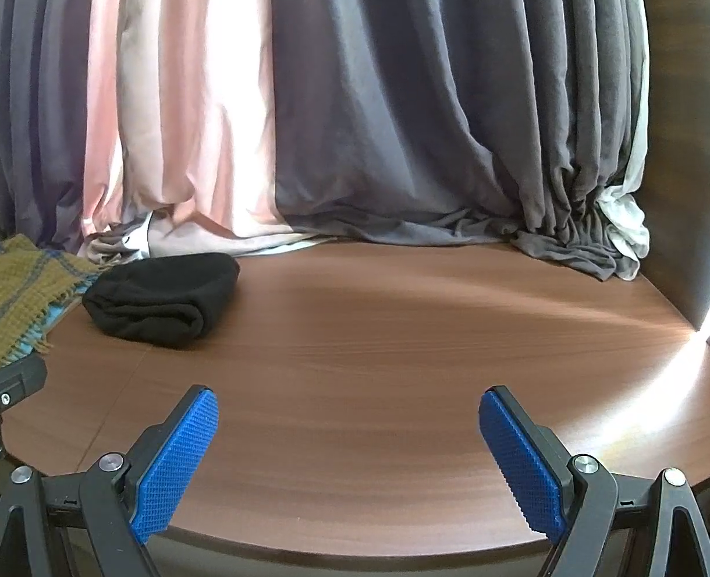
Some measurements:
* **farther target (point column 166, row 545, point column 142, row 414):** Point column 142, row 414
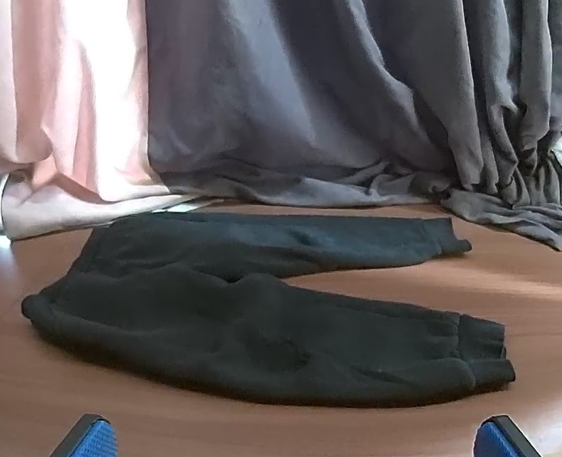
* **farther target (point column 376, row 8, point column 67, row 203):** Point column 67, row 203
